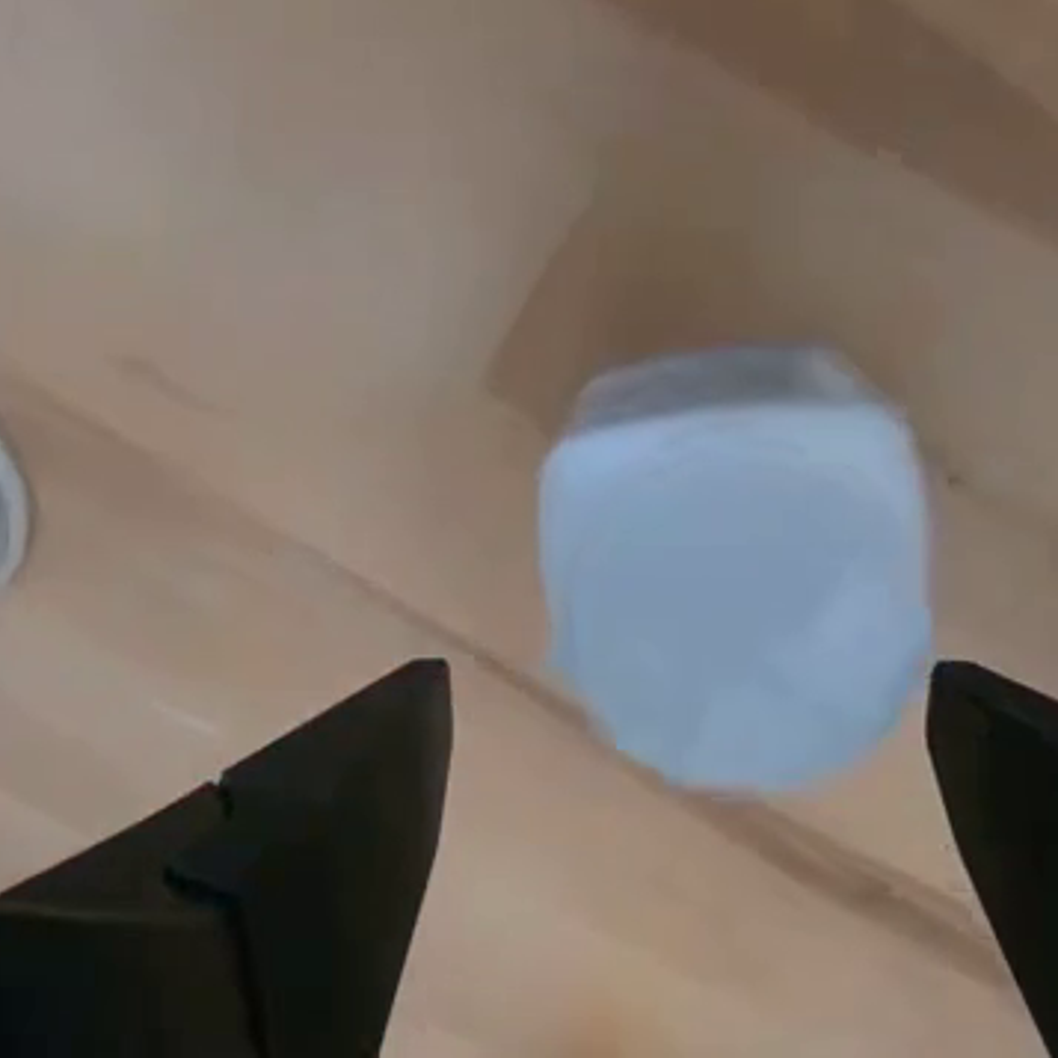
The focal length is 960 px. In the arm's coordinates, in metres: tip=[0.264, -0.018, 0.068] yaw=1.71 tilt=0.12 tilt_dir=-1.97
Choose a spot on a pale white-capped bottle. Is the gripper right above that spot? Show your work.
Pale white-capped bottle: pixel (736, 570)
Spot straight below the gripper: (701, 697)
Error right in the image ≈ 0.003 m
Error up in the image ≈ 0.017 m
Image right, in the arm's axes = (cos(yaw), sin(yaw)) = (cos(1.71), sin(1.71)) = (-0.139, 0.990)
Image up, in the arm's axes = (-sin(yaw), cos(yaw)) = (-0.990, -0.139)
Move = error right × image right + error up × image up = 0.003 × (-0.139, 0.990) + 0.017 × (-0.990, -0.139) = (-0.017, 0.001) m
Target = tip + move = (0.264, -0.018) + (-0.017, 0.001) = (0.247, -0.017) m
Length of the move = √((-0.017)² + 0.001²) = 0.017 m
Lined up (within 0.02 m)? 0.017 < 0.02, so yes
